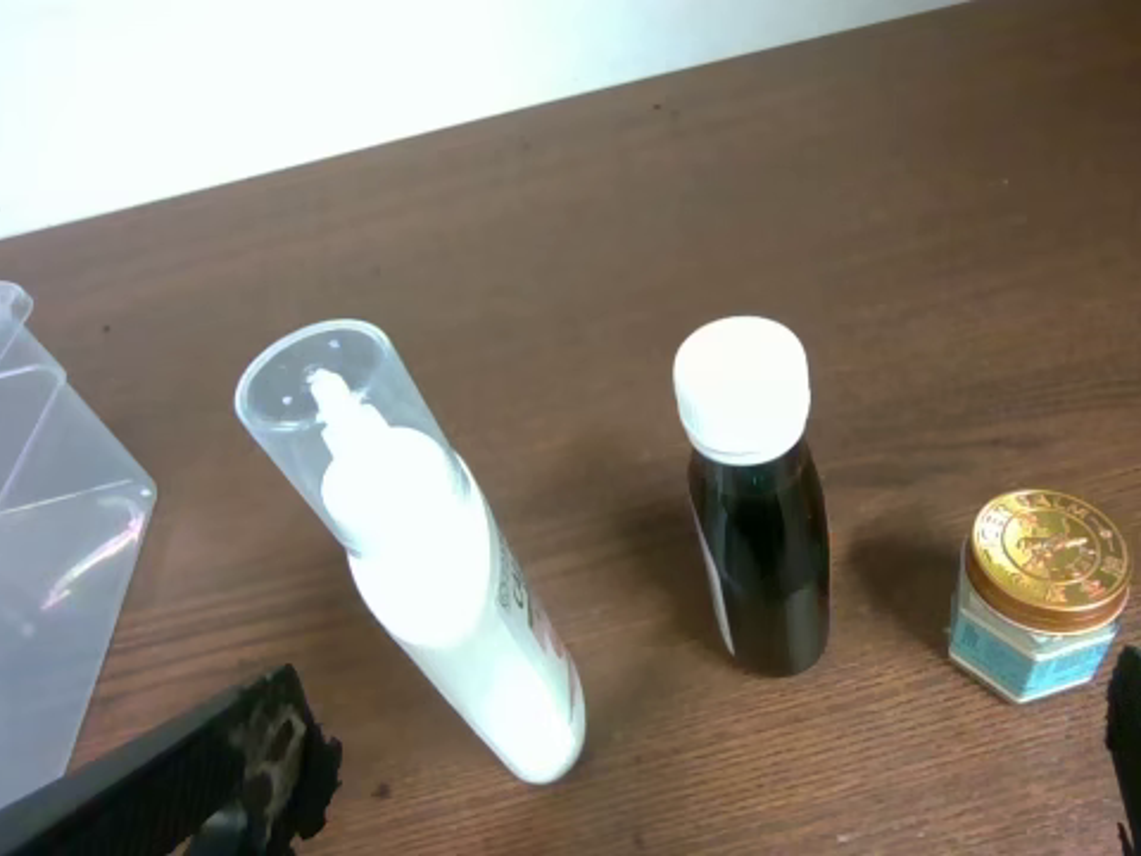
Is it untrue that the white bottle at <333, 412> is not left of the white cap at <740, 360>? yes
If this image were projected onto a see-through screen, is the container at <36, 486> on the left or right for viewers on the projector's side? left
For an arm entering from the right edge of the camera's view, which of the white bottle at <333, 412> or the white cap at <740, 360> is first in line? the white cap
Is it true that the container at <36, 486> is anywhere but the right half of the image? yes
